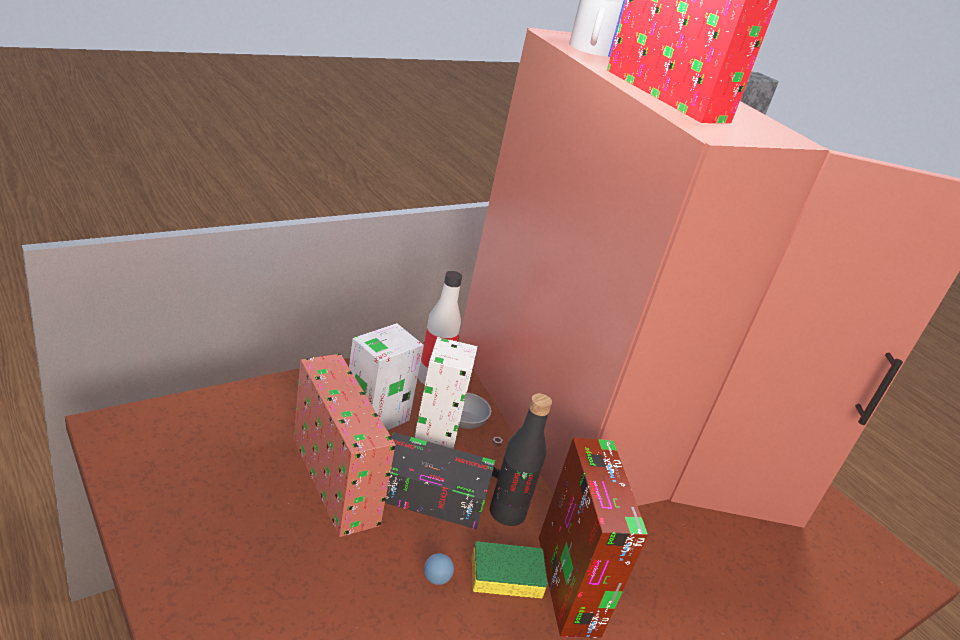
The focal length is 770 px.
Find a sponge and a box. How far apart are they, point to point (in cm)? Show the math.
Sponge: pixel (508, 570), depth ≈ 109.8 cm
Box: pixel (342, 444), depth ≈ 106.6 cm
Offset in the image plane ≈ 29.5 cm
Depth offset = 109.8 - 106.6 = 3.2 cm
Distance = √(offset in the image plane² + depth offset²) = √(29.5² + 3.2²) = 29.7 cm
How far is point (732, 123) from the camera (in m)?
1.016
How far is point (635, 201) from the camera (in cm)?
103.9
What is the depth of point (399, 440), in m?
1.226
